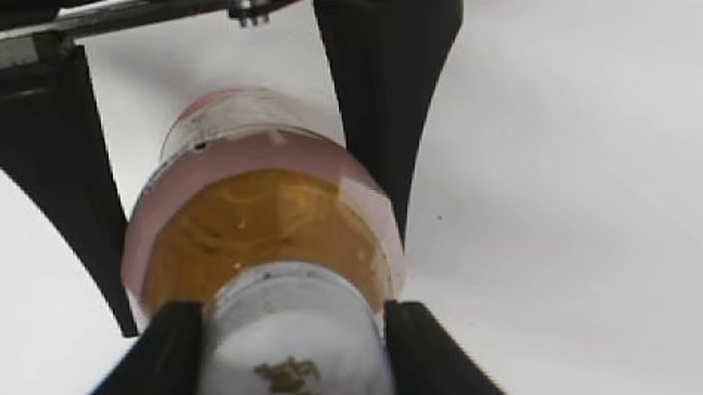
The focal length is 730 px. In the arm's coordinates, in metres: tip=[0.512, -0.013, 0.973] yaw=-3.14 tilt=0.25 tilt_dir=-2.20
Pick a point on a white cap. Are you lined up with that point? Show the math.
White cap: at (295, 391)
Where the gripper would land: (295, 358)
Offset right in the picture: about -0.003 m
Offset up in the picture: about 0.005 m (as if seen from straight overhead; perspective puts the point's pixel below the landing spot)
Picture right, in the arm's axes = (cos(yaw), sin(yaw)) = (cos(-3.14), sin(-3.14)) = (-1.000, -0.002)
Picture up, in the arm's axes = (-sin(yaw), cos(yaw)) = (0.002, -1.000)
Move = offset right * picture right + offset up * picture up = -0.003 * (-1.000, -0.002) + 0.005 * (0.002, -1.000) = (0.003, -0.005) m
Target = tip + move = (0.512, -0.013) + (0.003, -0.005) = (0.515, -0.018) m
Length of the move = sqrt(0.003^2 + (-0.005)^2) = 0.006 m
Lined up (within 0.02 m)? 0.006 < 0.02, so yes
